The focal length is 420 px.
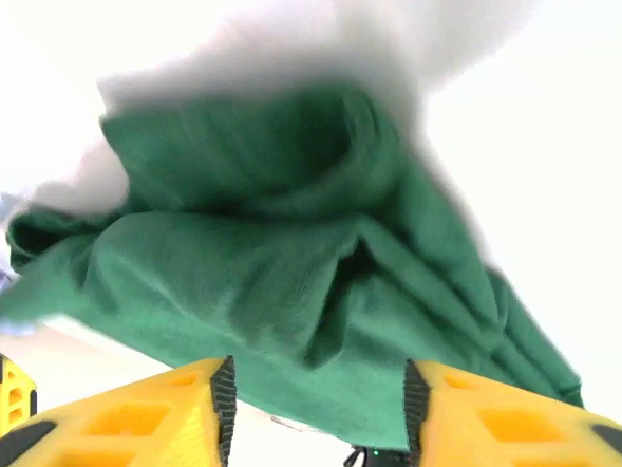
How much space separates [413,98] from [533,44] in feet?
0.078

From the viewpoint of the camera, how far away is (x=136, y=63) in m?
0.101

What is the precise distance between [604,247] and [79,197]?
193mm

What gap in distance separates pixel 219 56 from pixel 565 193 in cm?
8.5

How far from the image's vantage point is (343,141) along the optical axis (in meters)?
0.098

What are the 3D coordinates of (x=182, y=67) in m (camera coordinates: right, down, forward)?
(-0.030, -0.039, 0.097)

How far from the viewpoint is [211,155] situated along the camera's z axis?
4.37 inches

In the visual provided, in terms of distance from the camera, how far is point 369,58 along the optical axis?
0.265ft

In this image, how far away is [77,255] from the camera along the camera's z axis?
0.573ft

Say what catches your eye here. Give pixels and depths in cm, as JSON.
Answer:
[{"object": "green shirt", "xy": [264, 250], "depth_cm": 11.0}]

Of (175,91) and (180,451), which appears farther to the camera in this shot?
(175,91)

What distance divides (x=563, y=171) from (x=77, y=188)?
0.572ft

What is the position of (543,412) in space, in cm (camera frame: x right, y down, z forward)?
(3.9, 3.0, 6.8)

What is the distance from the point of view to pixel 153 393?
0.073 m

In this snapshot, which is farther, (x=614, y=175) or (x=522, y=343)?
(x=522, y=343)

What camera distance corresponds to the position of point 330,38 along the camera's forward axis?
0.261 ft

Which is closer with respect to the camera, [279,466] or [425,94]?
[425,94]

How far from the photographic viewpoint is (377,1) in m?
0.071
